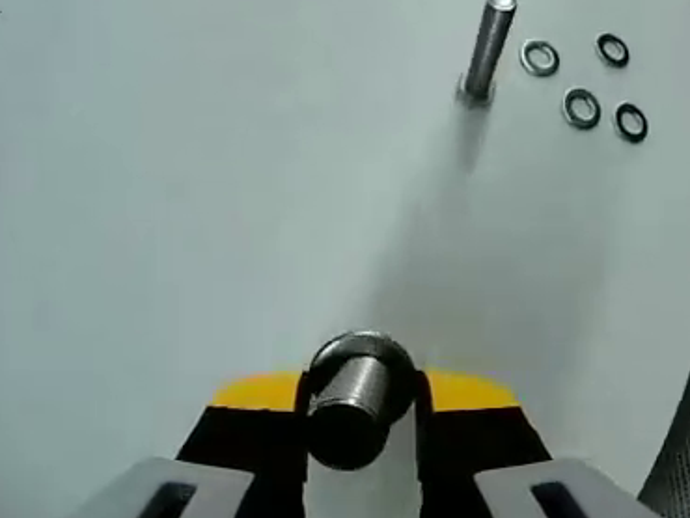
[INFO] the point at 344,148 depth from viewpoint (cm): 15
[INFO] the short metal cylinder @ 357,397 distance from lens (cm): 9
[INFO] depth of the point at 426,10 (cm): 15
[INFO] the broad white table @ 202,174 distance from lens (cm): 16
